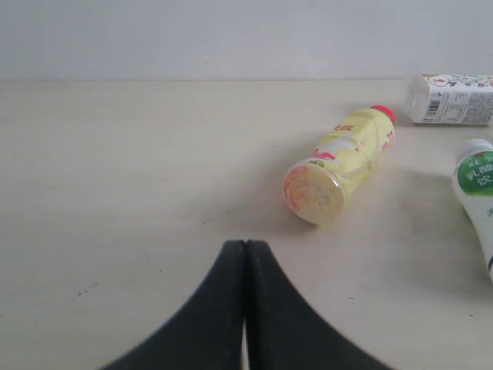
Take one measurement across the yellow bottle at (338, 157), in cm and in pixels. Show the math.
True size ~ 5.4 cm
Edges: (322, 141), (361, 180)
Size in the image = sqrt((361 - 322)**2 + (180 - 141)**2) = 55 px
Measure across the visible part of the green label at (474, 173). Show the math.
True size ~ 3.9 cm
Edges: (474, 154), (474, 195)
Size in the image = 195 - 154 = 41 px
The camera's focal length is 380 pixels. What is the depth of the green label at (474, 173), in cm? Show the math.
Depth = focal length * true size / size in the image = 380 * 3.9 / 41 = 36.1 cm
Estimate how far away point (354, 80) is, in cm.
68.0
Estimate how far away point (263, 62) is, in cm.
65.1
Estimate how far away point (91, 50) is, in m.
0.618
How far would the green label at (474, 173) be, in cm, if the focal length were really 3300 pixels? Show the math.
Depth = focal length * true size / size in the image = 3300 * 3.9 / 41 = 313.9 cm
